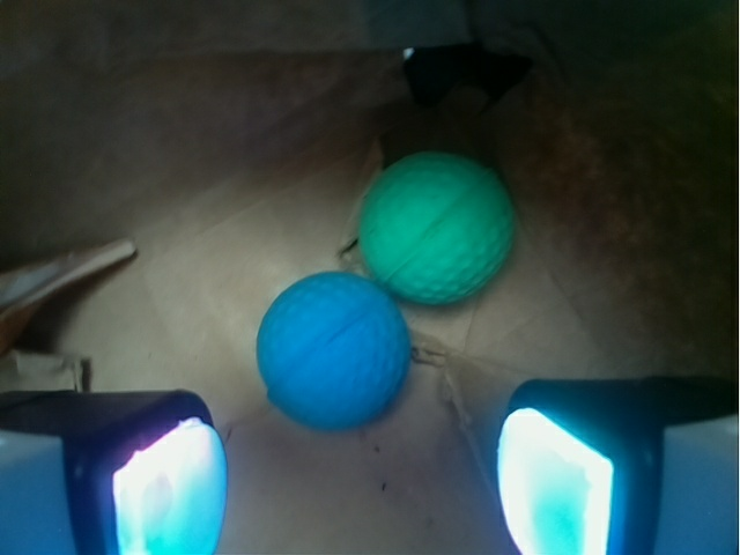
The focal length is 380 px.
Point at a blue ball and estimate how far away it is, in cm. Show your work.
Pixel: (332, 338)
Endpoints: (333, 272), (333, 428)
Span in the image = 428 - 272 = 156 px
True span ~ 3.8 cm
Distance = focal length * true span / span in the image = 380 * 3.8 / 156 = 9.3 cm
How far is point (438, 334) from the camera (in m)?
0.120
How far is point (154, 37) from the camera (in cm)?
8.3
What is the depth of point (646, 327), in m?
0.108
